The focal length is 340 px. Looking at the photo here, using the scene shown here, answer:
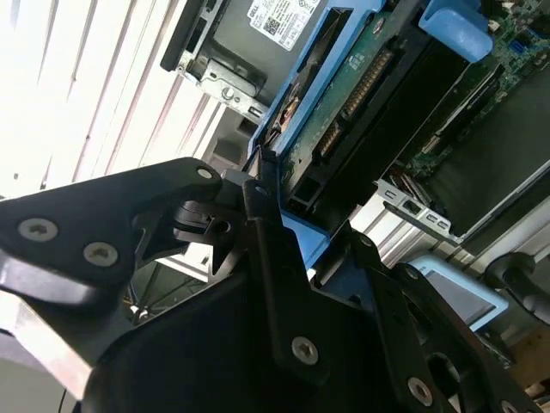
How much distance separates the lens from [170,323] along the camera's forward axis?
0.07m

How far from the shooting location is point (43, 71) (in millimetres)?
438

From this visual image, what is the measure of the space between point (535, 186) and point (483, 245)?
0.07m

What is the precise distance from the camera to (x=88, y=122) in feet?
1.55

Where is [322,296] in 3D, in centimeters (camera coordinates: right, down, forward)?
(1.3, 2.4, 8.9)

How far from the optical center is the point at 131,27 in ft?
1.34

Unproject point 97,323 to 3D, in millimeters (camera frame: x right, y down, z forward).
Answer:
(-33, 23, 64)

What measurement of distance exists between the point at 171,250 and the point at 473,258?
0.63m

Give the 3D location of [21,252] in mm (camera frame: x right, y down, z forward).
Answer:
(-45, 9, 61)

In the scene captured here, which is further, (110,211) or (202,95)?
(202,95)

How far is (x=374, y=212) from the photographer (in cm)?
54.3

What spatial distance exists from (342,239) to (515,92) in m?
0.42

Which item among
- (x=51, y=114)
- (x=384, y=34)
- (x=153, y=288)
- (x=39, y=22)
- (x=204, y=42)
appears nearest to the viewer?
(x=384, y=34)

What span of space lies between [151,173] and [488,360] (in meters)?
0.11

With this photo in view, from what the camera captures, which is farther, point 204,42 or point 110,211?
point 204,42

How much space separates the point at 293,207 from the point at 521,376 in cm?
237.8

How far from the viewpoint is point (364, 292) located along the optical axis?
0.10 meters

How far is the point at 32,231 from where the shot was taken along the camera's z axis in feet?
0.21

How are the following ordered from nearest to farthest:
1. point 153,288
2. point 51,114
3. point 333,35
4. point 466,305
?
point 333,35, point 51,114, point 466,305, point 153,288

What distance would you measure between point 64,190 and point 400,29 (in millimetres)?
103

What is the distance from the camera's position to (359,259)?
0.11m

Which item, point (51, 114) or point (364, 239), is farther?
point (51, 114)

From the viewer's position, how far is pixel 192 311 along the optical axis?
0.07m
